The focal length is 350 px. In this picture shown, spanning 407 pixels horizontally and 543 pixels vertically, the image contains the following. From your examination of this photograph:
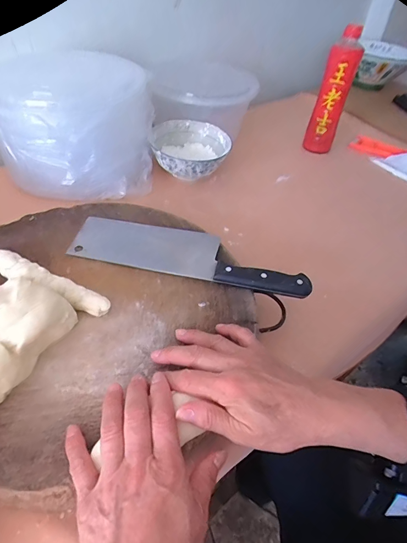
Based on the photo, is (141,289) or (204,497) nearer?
(204,497)

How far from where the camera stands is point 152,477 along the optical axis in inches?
9.06

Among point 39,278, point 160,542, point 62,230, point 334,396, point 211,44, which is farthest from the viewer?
point 211,44

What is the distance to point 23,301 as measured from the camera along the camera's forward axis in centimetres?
31.0

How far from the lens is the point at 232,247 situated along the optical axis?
52.6 centimetres

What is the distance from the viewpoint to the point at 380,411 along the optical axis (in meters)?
0.266

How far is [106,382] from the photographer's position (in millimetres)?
315

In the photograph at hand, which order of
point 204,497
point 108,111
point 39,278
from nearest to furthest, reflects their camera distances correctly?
point 204,497 < point 39,278 < point 108,111

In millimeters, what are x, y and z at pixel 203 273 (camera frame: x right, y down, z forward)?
(0, 3, 411)

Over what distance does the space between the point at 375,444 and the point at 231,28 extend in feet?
2.901

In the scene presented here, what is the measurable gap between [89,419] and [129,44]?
29.19 inches

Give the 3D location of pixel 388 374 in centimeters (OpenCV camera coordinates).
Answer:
(60.2, 33.4, 113.0)

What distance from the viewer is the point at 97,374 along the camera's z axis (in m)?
0.320

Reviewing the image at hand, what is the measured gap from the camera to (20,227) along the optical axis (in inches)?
17.67

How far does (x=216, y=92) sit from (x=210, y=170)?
0.802ft

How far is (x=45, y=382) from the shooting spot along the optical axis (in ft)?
1.018

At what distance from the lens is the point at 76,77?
1.753ft

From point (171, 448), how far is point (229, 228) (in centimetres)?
36.2

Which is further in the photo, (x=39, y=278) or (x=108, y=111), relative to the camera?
(x=108, y=111)

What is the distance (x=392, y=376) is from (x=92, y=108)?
3.767 ft

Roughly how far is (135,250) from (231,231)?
0.584 ft

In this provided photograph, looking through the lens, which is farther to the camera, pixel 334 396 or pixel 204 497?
pixel 334 396

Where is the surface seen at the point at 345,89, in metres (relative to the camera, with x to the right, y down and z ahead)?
(0.280, -0.359, 0.687)
